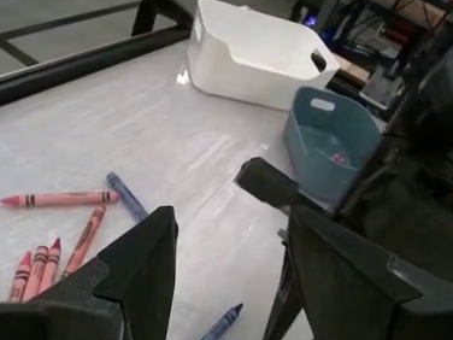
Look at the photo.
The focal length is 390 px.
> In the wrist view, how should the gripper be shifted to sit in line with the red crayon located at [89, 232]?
92 millimeters to the left and 101 millimeters down.
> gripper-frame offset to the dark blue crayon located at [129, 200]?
68 millimeters to the left, 94 millimeters down and 207 millimeters forward.
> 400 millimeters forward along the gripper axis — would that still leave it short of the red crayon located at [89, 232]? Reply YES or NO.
NO.
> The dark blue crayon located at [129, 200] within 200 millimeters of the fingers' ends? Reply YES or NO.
NO.
